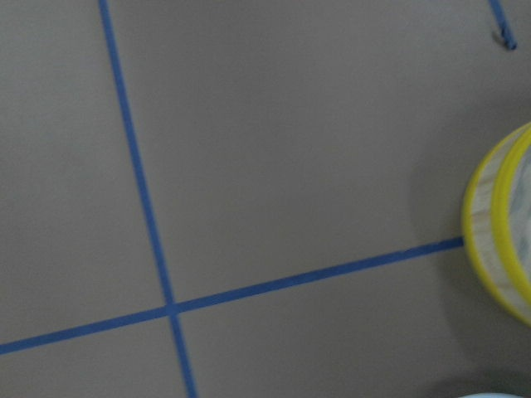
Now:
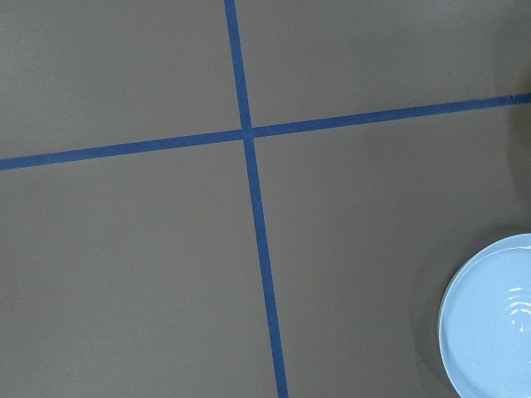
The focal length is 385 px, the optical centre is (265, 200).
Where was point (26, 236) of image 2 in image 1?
out of view
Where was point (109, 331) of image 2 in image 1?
out of view
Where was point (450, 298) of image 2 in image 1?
out of view
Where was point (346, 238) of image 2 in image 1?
out of view
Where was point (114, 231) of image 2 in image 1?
out of view
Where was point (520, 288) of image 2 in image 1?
out of view
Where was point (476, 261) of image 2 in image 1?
out of view
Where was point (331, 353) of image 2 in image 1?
out of view
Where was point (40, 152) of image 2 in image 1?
out of view
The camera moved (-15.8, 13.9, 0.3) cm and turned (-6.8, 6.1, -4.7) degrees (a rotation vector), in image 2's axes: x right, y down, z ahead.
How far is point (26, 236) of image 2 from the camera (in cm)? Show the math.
In image 1: out of view, so can't triangulate
Depth by eye ≈ 36.5 cm
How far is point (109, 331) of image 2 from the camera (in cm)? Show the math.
In image 1: out of view, so can't triangulate
Depth by eye ≈ 36.7 cm
